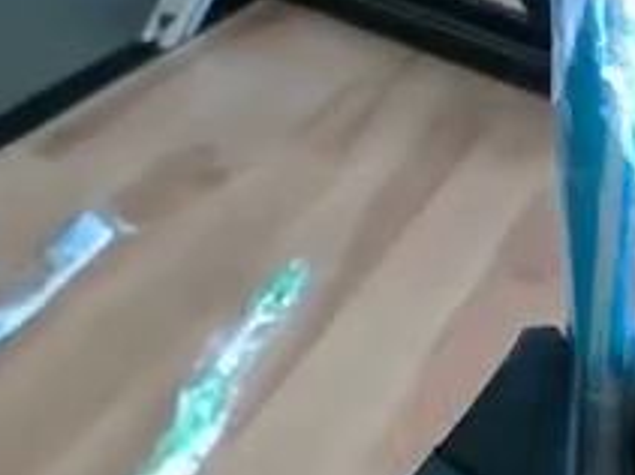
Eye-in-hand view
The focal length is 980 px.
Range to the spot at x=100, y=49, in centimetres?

approximately 59 centimetres

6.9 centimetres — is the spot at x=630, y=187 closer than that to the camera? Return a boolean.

false

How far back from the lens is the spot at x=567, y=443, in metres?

approximately 0.08 metres

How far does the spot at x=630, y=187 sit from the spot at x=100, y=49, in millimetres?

approximately 524 millimetres

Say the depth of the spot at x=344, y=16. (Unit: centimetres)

approximately 65 centimetres

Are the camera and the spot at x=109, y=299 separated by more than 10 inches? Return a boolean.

true

